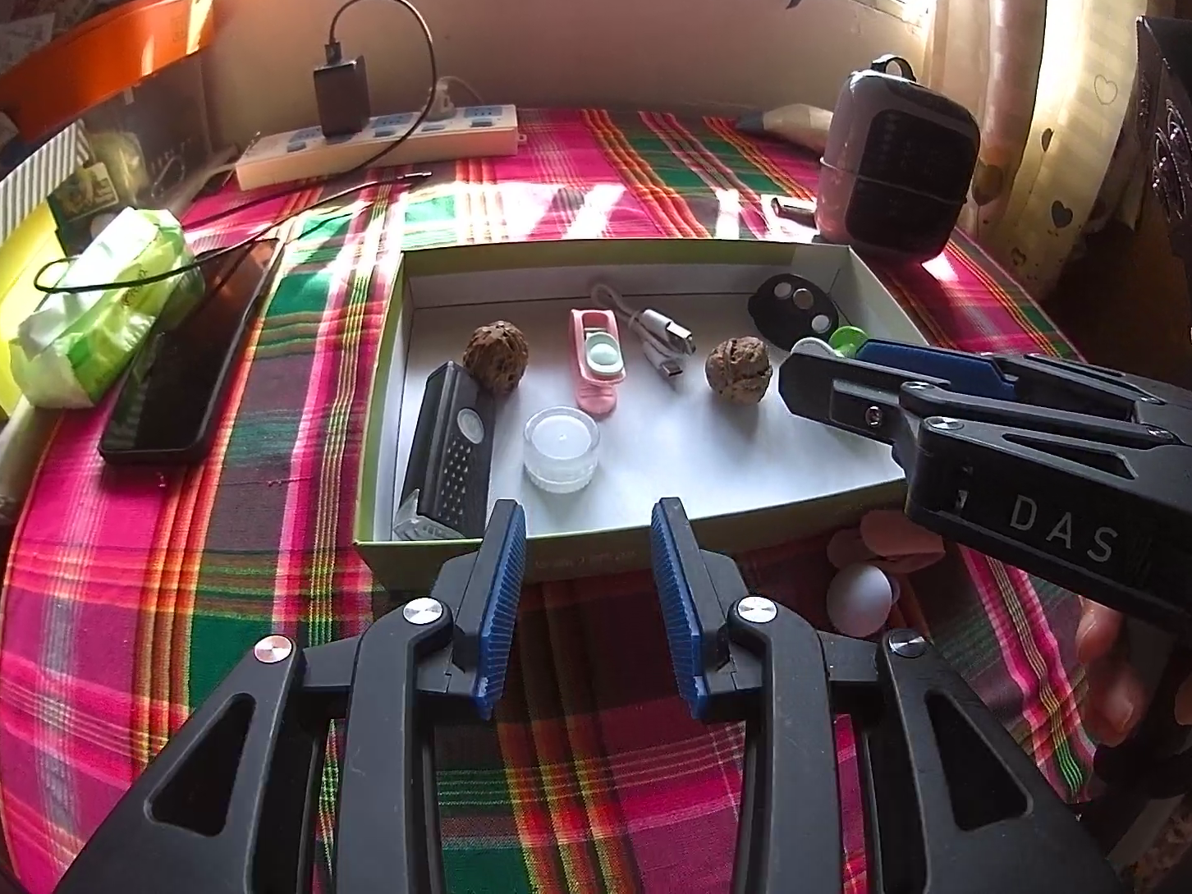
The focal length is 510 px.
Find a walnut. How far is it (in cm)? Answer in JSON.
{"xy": [740, 369], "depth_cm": 19.8}
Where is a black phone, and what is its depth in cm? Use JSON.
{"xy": [165, 414], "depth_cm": 17.4}
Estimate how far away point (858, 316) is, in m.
0.251
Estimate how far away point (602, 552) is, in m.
0.142
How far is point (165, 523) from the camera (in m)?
0.150
